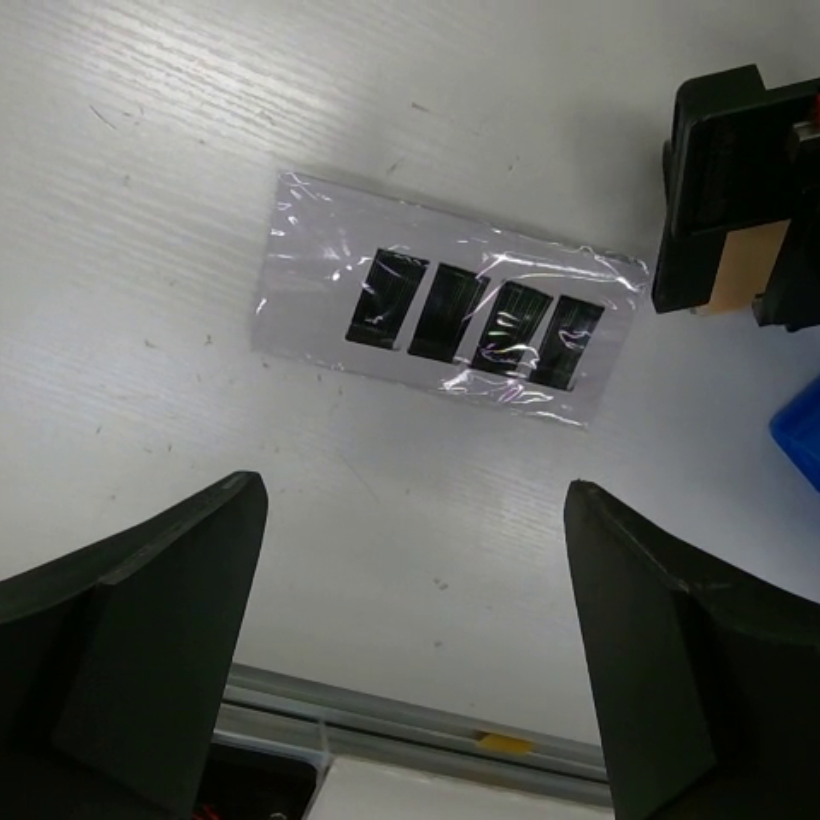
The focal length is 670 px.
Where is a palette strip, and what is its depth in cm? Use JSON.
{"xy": [451, 320], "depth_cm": 30.8}
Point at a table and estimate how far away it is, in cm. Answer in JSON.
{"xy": [98, 222], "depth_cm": 27.7}
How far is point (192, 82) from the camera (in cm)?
26.3
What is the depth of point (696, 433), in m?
0.345
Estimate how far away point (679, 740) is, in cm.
8.1
